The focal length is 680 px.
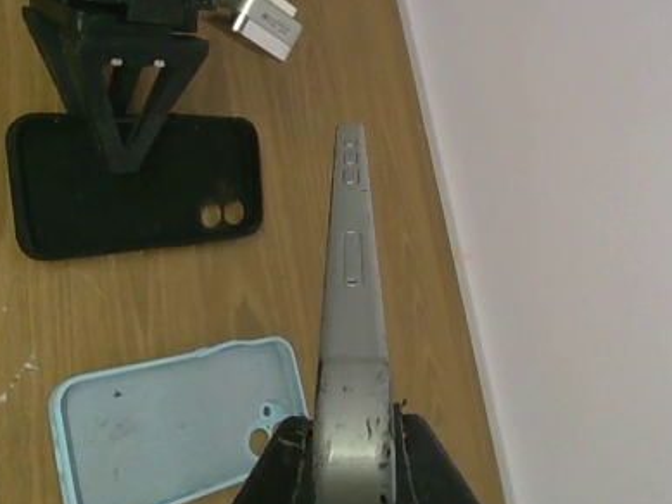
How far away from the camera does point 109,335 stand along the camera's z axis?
0.36 m

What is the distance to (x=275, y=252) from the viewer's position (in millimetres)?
455

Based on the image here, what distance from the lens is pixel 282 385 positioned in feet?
1.41

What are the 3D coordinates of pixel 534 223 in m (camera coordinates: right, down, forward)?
(0.166, -0.024, 0.563)

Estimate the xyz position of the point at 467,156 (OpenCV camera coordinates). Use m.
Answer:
(0.119, -0.087, 0.610)

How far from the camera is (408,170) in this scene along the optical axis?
1.891ft

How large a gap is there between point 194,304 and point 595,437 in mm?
334

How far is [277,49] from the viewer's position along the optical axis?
1.225 ft

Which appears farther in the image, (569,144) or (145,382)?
(569,144)

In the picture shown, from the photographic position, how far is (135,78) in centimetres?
33.9

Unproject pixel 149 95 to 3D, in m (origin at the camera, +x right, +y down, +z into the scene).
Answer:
(-0.092, -0.077, 0.332)

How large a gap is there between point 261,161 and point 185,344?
14.2 centimetres

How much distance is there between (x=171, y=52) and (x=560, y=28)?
0.35 m

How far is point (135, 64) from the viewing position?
1.013 ft

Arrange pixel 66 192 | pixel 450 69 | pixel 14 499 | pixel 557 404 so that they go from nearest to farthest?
pixel 14 499 < pixel 66 192 < pixel 557 404 < pixel 450 69

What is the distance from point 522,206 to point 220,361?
0.30 m

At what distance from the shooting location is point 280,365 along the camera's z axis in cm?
43.2

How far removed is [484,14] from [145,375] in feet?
1.40

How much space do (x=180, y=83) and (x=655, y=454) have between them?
0.42 m

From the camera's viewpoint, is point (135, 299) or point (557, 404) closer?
point (135, 299)

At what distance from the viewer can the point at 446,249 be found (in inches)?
23.03

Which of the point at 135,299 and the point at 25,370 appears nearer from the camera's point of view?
the point at 25,370

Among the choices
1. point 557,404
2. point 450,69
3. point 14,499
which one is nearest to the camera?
point 14,499
